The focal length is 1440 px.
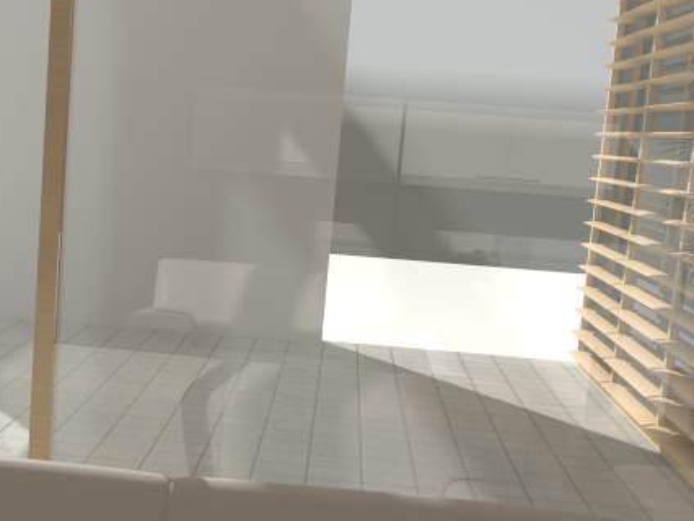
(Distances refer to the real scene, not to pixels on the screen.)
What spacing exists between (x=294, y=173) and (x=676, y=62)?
0.93 m

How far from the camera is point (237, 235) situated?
3.57 m

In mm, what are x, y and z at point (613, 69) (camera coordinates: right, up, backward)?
(618, 443, -3534)

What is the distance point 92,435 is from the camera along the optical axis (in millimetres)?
3611

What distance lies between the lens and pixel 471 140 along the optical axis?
3.55m

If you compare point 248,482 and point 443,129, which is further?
point 443,129

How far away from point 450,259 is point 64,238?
95 centimetres

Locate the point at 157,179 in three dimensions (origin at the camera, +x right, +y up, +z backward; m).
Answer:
(-0.47, 0.20, -3.56)

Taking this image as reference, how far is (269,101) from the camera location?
3541 millimetres

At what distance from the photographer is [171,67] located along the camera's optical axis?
3534 mm

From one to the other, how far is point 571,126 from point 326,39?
61cm

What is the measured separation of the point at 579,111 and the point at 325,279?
72cm

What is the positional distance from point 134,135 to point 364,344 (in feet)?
2.50

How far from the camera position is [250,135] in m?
3.55

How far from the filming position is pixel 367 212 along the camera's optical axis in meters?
3.56

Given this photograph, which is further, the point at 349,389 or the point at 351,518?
the point at 349,389

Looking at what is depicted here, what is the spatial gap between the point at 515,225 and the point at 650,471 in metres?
0.69

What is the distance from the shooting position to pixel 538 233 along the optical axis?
357cm

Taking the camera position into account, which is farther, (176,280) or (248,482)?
(176,280)

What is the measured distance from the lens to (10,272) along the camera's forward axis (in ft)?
11.8

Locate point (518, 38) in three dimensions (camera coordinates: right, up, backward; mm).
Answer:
(398, 518, -3530)
